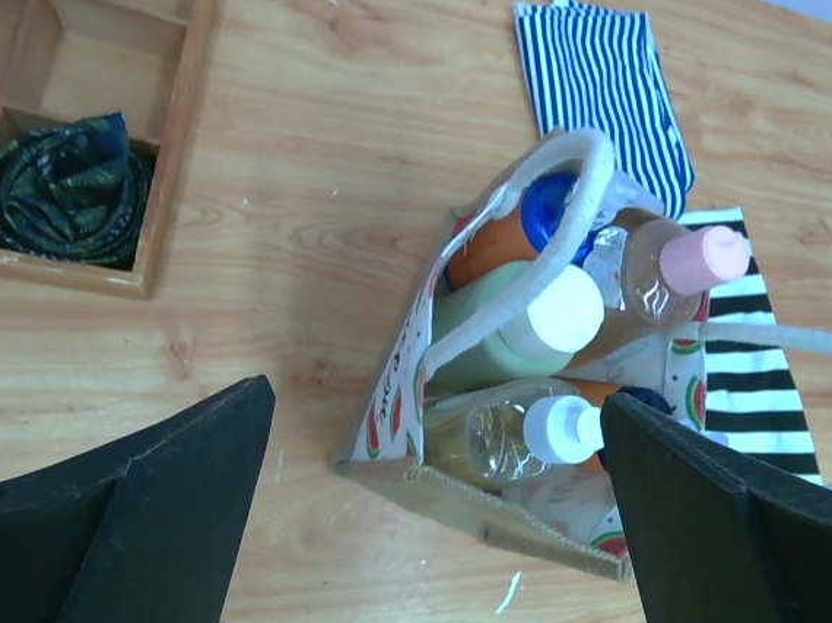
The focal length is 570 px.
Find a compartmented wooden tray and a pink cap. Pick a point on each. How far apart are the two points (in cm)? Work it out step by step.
Compartmented wooden tray: pixel (60, 48), depth ≈ 37.1 cm
Pink cap: pixel (699, 260), depth ≈ 27.7 cm
Offset in the image plane ≈ 40.6 cm
Depth offset = 37.1 − 27.7 = 9.4 cm
Straight-line distance = √(offset in the image plane² + depth offset²) = √(40.6² + 9.4²) = 41.7 cm
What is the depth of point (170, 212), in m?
0.382
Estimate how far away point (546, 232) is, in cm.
32.6
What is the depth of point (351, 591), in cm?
38.5
